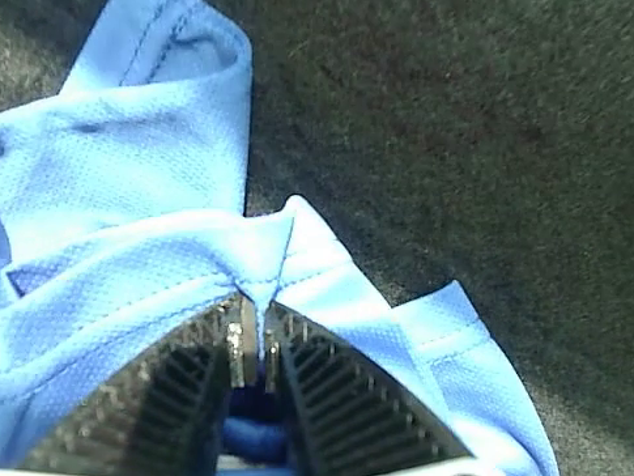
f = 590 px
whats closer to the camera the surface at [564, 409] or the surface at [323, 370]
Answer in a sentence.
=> Measured from the camera, the closer of the surface at [564, 409] and the surface at [323, 370] is the surface at [323, 370].
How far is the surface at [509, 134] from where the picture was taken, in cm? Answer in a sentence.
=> The z-distance from the camera to the surface at [509, 134] is 16.3 cm.
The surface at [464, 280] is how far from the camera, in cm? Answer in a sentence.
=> From the look of it, the surface at [464, 280] is 17.5 cm from the camera.
